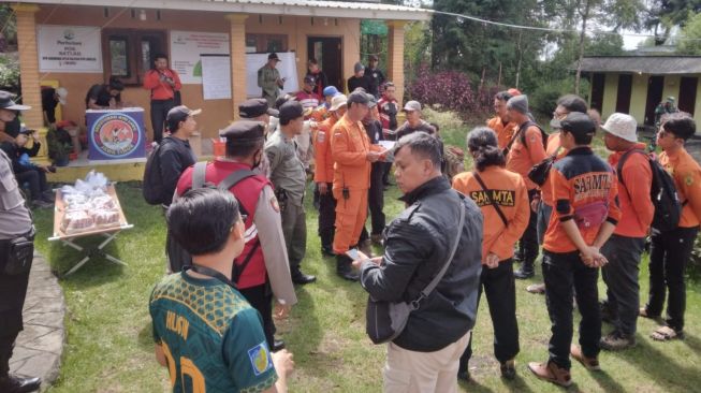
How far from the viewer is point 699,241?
648cm

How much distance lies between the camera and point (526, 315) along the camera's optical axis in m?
5.33

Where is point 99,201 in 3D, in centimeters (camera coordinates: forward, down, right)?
(643, 5, -284)

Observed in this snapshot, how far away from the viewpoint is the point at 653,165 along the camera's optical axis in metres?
4.38

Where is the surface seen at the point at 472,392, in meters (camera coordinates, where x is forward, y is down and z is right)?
(4.01, 1.38, 0.86)

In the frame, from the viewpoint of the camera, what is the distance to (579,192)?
3791 millimetres

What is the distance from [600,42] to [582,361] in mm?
28446

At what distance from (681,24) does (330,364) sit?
38.6 m

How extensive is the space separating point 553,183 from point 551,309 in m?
0.89

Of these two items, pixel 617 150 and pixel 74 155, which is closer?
pixel 617 150

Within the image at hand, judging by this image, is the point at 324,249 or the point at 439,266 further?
the point at 324,249

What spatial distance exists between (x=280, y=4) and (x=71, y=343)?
8067mm

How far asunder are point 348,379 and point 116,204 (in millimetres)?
3800

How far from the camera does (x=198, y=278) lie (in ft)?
6.16

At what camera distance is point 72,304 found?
5.26m

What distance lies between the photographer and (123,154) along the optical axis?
31.9 feet

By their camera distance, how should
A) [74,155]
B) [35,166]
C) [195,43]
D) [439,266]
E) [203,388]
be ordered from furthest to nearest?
[195,43] > [74,155] > [35,166] > [439,266] > [203,388]

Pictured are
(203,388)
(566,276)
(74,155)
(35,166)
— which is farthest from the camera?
(74,155)

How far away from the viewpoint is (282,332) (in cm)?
487

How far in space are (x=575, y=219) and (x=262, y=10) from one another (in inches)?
335

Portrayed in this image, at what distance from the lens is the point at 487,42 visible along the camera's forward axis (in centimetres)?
2180

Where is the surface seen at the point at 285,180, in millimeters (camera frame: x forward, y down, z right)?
(5355, -147, -617)

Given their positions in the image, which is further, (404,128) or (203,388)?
(404,128)
